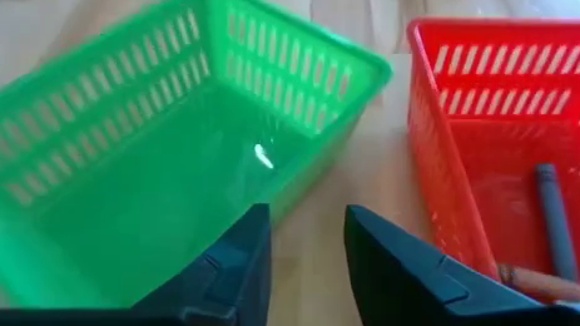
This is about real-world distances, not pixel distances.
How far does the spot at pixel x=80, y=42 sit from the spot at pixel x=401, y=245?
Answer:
Close to 0.265 m.
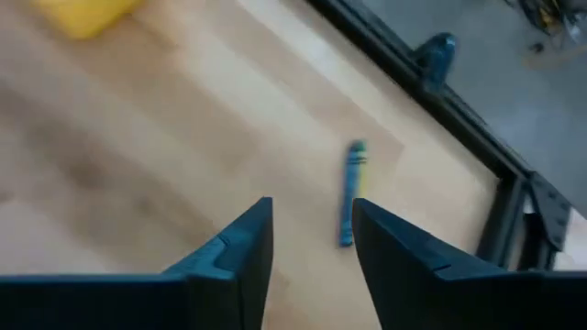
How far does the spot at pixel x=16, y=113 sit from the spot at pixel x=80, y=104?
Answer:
Close to 0.036 m.
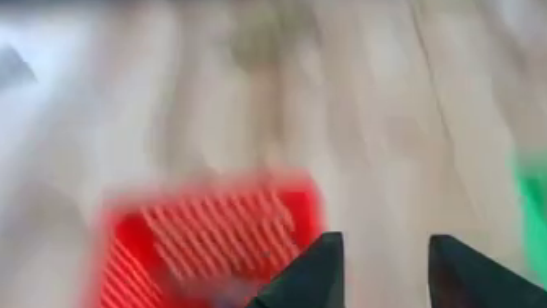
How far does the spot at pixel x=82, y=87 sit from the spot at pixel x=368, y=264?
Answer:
Close to 0.319 m.
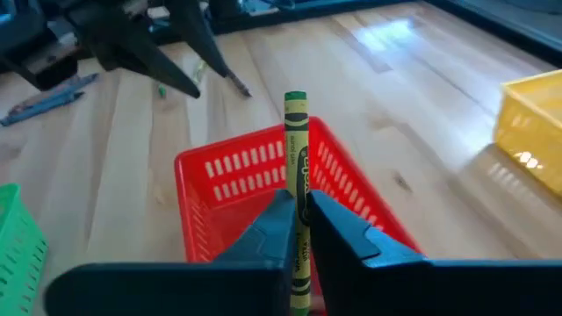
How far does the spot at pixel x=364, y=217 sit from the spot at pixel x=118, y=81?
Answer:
Close to 0.375 m.
